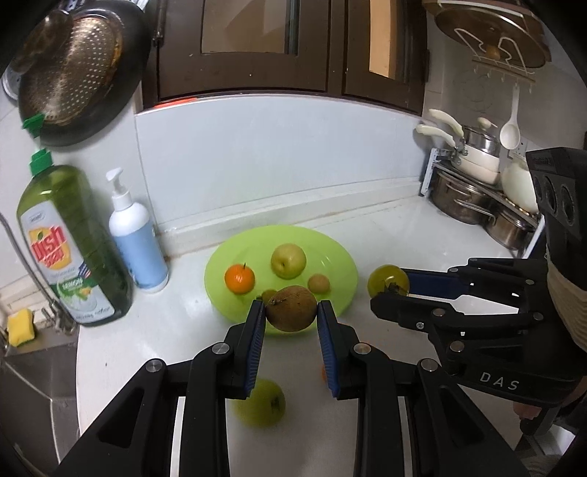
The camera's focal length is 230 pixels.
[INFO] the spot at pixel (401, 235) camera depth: 44.0 cm
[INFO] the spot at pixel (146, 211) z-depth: 24.7 cm
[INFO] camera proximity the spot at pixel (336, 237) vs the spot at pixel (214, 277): The spot at pixel (214, 277)
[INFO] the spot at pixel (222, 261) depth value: 33.2 cm
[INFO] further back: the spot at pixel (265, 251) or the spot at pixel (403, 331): The spot at pixel (265, 251)
